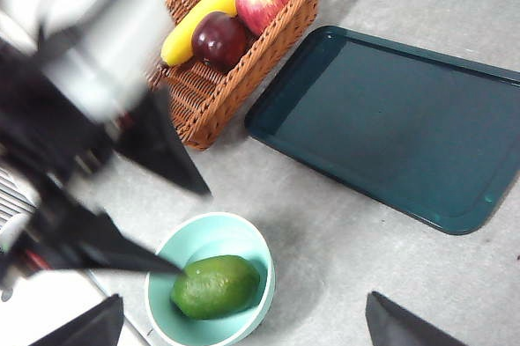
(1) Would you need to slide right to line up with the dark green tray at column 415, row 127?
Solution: yes
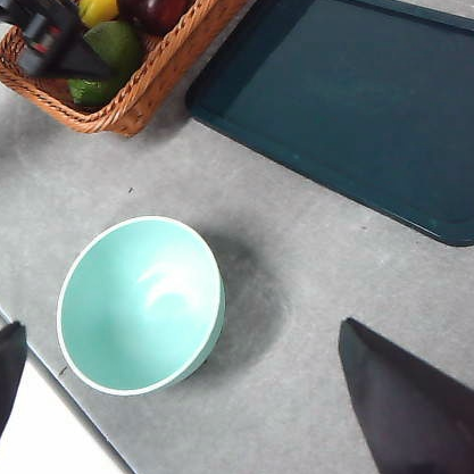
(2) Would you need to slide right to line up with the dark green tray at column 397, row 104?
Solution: yes
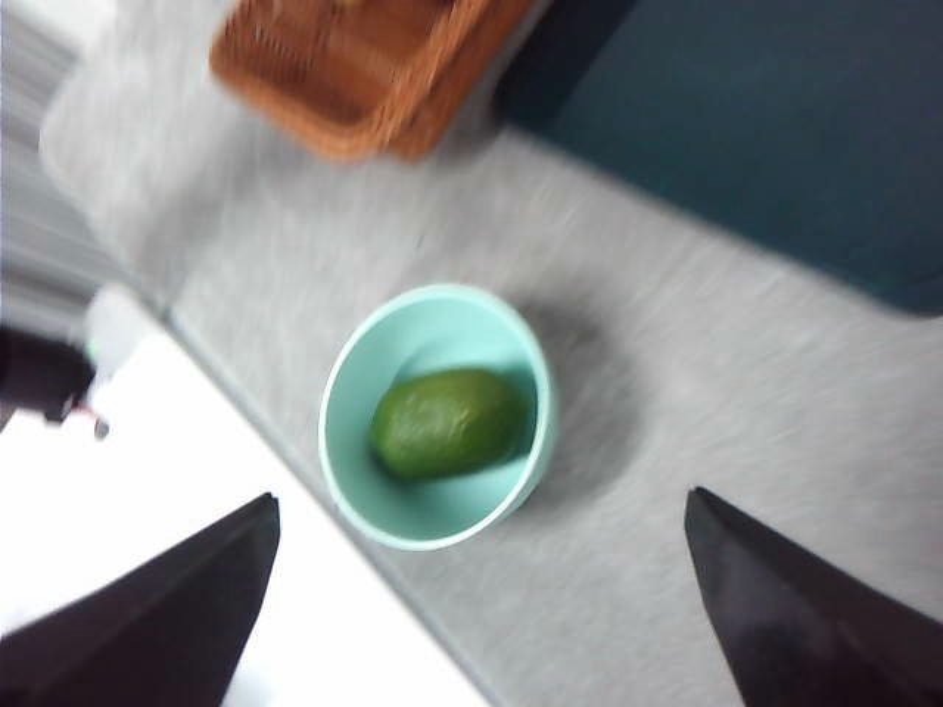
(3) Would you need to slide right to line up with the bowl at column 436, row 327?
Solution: no
